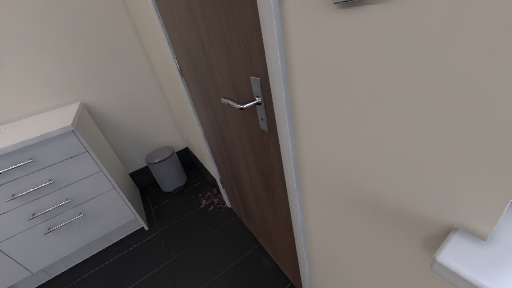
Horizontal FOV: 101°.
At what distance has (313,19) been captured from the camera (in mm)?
314

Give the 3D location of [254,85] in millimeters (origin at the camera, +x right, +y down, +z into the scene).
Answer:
(-4, -147, 533)

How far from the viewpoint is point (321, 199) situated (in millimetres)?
512

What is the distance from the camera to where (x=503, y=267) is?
0.229 meters

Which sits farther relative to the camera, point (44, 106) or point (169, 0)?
point (44, 106)

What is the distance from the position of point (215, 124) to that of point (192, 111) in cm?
29.9

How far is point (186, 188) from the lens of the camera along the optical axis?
1.923 meters

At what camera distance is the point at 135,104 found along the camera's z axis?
178.4 cm

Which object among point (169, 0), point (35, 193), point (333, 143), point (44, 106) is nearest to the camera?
point (333, 143)

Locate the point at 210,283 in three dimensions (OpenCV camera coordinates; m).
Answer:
(-0.254, 0.778, 1.180)

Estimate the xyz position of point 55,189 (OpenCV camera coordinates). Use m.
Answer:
(-1.132, 0.257, 1.195)

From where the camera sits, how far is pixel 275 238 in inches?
39.14

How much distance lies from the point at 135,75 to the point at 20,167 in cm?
95.2

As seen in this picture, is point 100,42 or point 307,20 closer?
point 307,20

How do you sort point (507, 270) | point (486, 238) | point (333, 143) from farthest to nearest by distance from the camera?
point (333, 143) > point (486, 238) > point (507, 270)

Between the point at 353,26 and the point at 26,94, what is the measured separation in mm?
2020

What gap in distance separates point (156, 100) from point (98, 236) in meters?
1.111

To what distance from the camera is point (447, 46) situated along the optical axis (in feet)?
0.674

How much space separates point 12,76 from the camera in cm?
135.1

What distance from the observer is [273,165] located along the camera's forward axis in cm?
65.9

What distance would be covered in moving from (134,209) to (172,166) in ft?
1.447

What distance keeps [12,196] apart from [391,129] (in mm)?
1667

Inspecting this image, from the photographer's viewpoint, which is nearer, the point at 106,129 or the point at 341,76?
the point at 341,76
